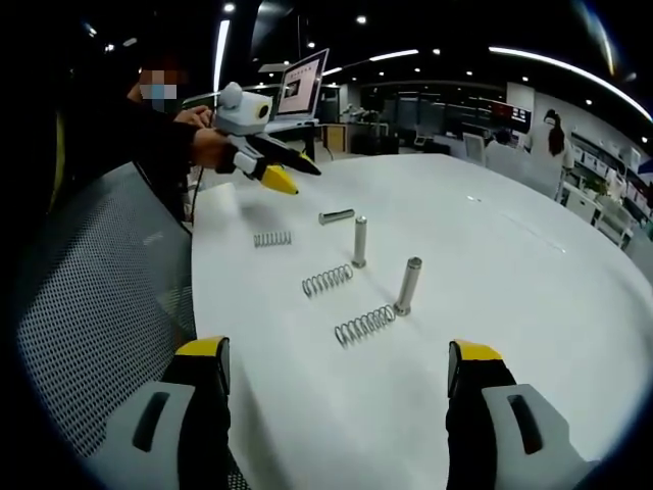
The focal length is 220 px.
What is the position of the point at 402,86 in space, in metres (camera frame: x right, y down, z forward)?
(1.640, -3.927, 3.942)

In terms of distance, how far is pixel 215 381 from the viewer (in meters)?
0.060

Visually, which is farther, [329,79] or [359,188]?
[329,79]

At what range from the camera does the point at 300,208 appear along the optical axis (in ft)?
1.262

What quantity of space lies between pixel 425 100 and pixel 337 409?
17.837ft

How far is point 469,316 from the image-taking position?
176 mm

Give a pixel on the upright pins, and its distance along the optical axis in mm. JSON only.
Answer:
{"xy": [359, 242], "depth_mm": 229}

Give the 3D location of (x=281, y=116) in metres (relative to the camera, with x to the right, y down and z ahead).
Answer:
(-0.205, -0.506, 0.700)

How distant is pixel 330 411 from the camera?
116mm

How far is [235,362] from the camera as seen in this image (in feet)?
0.475

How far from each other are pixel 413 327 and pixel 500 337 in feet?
0.307

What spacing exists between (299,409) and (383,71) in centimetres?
610.6

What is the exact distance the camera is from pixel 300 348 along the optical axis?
0.526 feet

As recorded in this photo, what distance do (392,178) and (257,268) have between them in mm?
447

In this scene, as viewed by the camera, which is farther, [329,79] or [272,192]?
[329,79]

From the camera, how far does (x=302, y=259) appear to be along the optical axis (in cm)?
26.0

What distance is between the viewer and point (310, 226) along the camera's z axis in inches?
12.91

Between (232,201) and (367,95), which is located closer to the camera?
(232,201)
